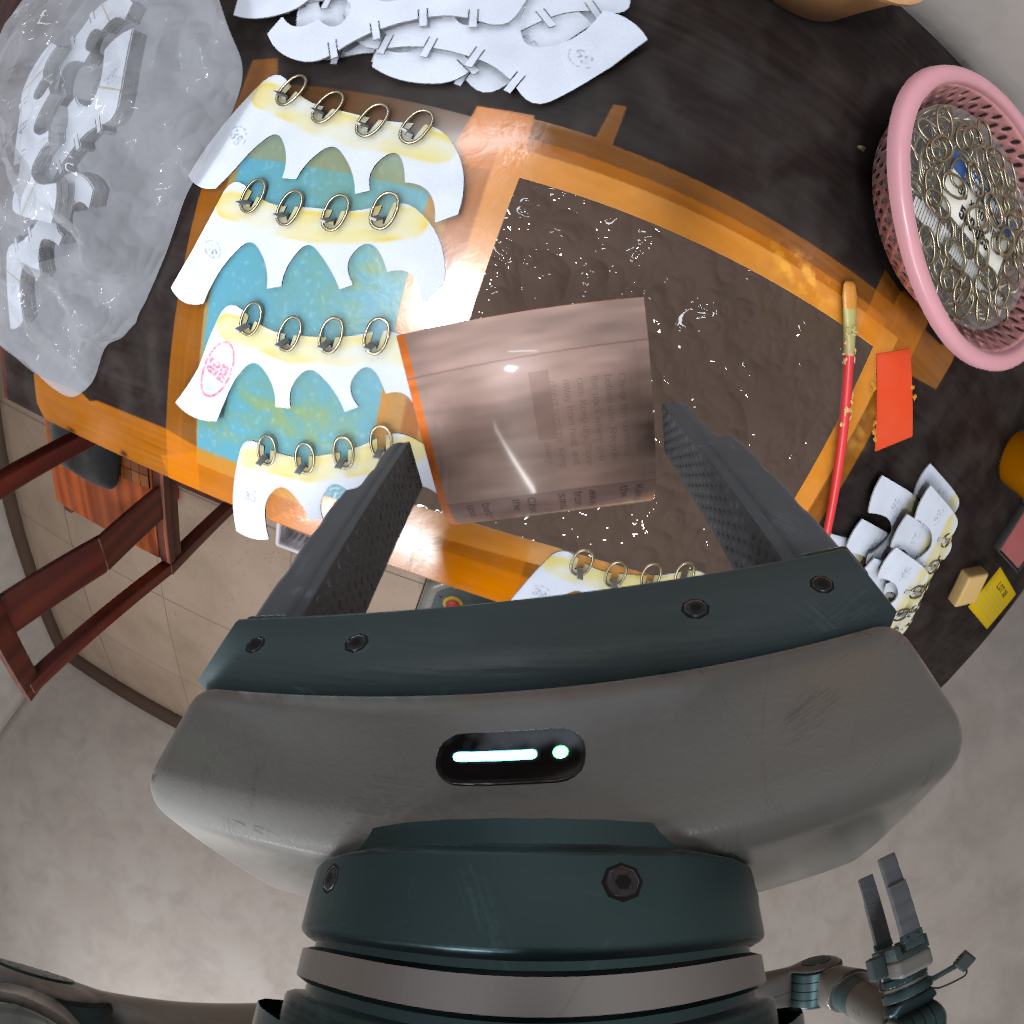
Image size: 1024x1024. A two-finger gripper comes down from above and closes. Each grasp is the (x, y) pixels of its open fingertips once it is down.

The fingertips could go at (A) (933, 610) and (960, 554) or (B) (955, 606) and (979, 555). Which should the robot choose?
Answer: B

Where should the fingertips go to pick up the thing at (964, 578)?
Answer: [[951, 607], [980, 554]]

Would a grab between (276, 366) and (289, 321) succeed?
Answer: Yes

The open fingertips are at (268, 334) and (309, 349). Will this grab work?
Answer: Yes

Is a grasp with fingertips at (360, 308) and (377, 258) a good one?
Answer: No

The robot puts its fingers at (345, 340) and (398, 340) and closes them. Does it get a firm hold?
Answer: Yes

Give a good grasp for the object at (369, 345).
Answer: [[348, 322], [402, 359]]

